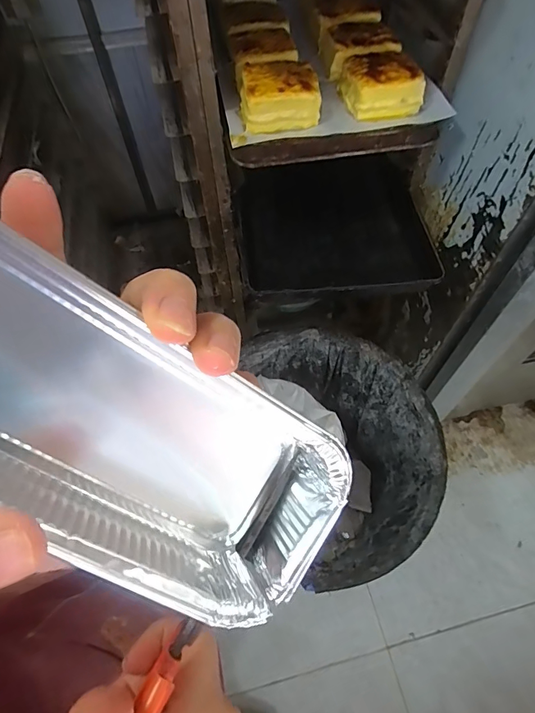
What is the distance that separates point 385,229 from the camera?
2.973 ft

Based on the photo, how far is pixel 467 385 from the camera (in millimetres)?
1041

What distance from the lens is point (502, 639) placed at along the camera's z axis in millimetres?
1103

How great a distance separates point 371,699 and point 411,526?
2.331 ft

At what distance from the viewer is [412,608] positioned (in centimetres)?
115.6

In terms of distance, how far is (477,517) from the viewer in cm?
125.4

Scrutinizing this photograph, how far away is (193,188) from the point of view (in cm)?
92.7

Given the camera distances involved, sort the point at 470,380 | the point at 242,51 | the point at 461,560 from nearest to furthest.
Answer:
the point at 242,51
the point at 470,380
the point at 461,560

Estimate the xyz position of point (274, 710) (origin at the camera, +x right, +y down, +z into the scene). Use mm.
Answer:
(18, 898, 1026)

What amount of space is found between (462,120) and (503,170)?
162 mm

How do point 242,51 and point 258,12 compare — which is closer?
point 242,51

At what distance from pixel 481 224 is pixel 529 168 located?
0.145m

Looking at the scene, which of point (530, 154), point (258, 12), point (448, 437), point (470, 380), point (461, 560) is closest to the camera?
point (530, 154)

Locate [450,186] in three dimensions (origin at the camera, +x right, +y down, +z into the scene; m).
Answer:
(0.379, -0.351, 0.836)

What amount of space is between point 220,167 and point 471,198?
1.616 ft

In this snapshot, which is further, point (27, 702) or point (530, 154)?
point (530, 154)

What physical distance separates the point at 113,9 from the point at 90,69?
20.7 cm

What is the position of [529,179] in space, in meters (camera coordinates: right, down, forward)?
(0.409, -0.276, 0.633)

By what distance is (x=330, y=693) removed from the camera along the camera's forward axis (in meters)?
1.058

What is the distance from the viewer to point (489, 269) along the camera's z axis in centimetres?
76.5

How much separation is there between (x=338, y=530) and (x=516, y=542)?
0.582m

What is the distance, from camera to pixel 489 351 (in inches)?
35.50

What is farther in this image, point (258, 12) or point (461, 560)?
point (461, 560)
